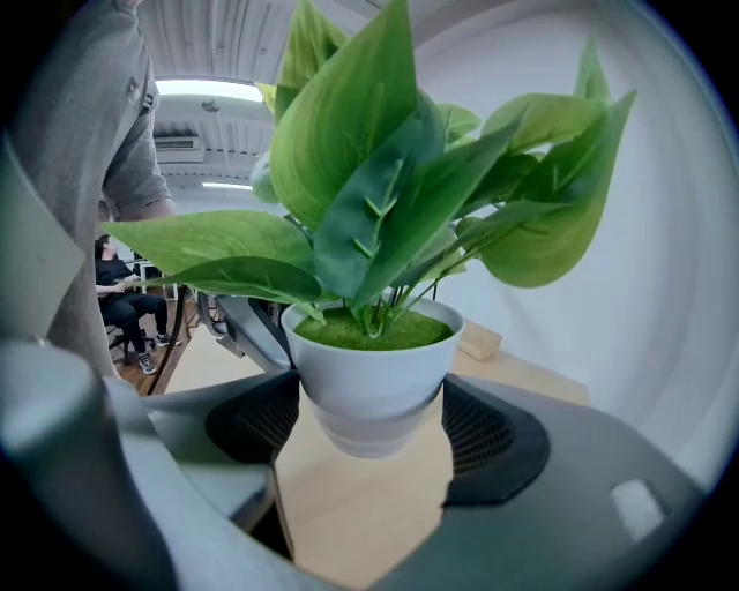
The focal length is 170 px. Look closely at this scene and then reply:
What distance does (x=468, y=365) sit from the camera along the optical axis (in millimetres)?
466

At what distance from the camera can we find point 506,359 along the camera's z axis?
48.8 centimetres

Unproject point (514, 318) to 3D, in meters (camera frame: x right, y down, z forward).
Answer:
(0.512, 0.090, 0.523)

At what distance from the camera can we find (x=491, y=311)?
0.598 meters

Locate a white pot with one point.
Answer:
(373, 375)

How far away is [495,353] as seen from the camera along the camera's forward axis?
0.517 m

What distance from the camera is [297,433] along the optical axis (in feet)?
0.754

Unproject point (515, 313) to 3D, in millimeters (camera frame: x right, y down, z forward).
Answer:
(514, 73, 521)

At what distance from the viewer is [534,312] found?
0.468m

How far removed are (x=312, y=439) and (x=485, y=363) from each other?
1.704 feet

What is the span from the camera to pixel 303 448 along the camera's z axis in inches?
8.08

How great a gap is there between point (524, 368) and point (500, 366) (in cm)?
9.1

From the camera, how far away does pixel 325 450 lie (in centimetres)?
20.6
